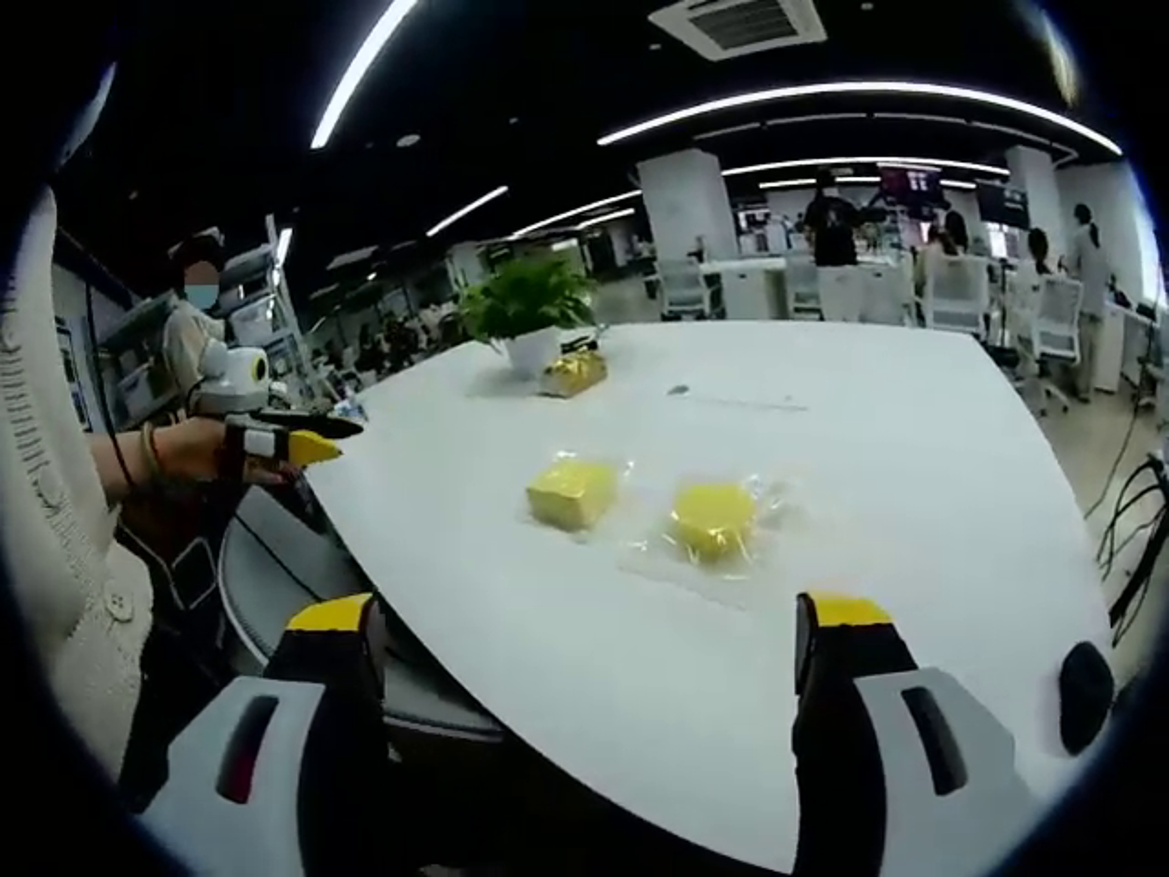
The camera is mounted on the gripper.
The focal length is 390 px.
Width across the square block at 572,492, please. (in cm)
10.3 cm

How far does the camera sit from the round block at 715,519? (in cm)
33.4 cm

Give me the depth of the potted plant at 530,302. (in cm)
91.8 cm

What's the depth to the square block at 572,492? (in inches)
16.5 in

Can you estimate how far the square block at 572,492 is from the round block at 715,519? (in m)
0.159 m

